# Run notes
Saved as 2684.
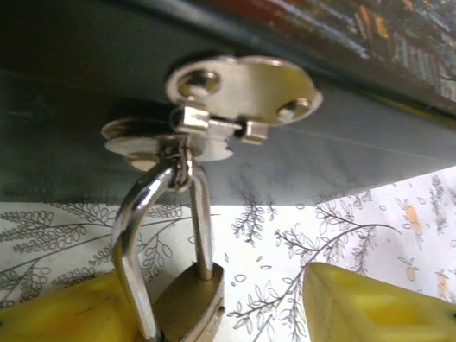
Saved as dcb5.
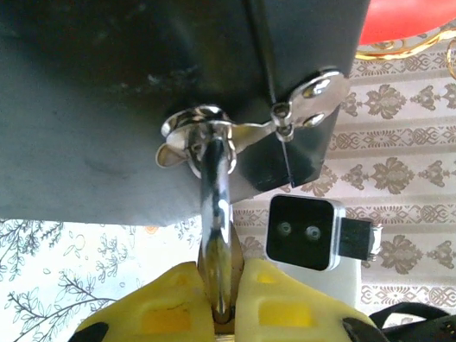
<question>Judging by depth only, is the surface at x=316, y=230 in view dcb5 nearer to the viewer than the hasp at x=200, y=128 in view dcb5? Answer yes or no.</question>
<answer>No</answer>
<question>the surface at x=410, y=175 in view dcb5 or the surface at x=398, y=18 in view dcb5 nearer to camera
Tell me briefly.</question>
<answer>the surface at x=398, y=18 in view dcb5</answer>
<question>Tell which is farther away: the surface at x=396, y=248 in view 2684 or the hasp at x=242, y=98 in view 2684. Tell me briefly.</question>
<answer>That would be the surface at x=396, y=248 in view 2684.</answer>
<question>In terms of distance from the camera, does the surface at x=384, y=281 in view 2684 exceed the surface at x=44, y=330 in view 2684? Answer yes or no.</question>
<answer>Yes</answer>
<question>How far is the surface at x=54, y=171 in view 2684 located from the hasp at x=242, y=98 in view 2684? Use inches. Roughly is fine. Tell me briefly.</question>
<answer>Roughly 2 in.</answer>
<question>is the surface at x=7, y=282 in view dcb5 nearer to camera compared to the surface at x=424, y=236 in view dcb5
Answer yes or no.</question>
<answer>Yes</answer>
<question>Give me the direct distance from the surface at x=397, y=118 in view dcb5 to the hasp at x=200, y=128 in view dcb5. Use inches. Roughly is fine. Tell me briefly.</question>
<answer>Somewhere around 26 in.</answer>
